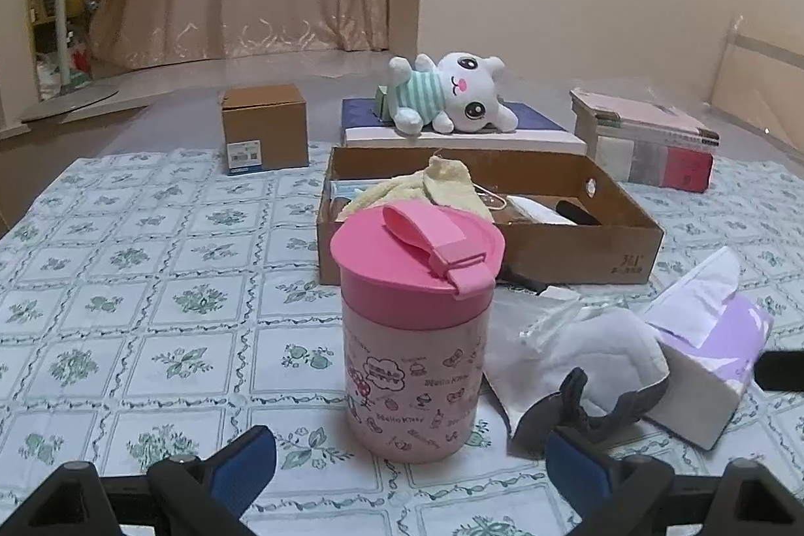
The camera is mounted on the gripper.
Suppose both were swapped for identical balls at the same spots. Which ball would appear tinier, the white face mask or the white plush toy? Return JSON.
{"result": "the white plush toy"}
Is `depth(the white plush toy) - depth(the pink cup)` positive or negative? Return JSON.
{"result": "positive"}
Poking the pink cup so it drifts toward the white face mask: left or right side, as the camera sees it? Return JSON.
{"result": "left"}
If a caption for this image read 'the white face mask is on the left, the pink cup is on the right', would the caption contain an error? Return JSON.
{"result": "yes"}
